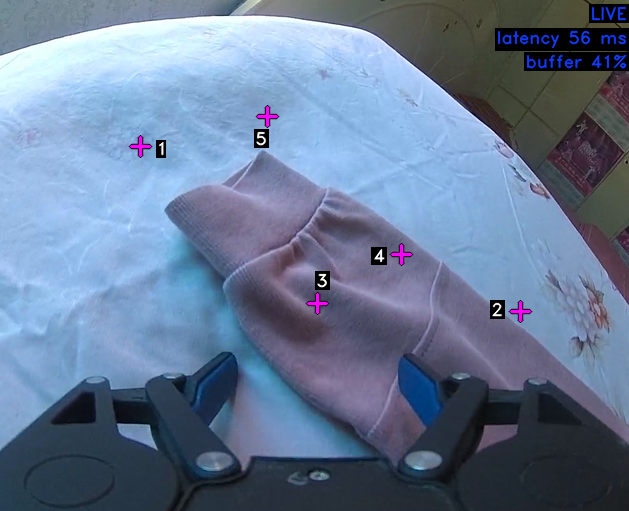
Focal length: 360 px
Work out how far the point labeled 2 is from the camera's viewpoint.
about 0.258 m
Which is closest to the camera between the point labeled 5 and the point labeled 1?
the point labeled 1
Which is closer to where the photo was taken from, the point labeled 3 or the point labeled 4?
the point labeled 3
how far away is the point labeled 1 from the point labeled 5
about 0.105 m
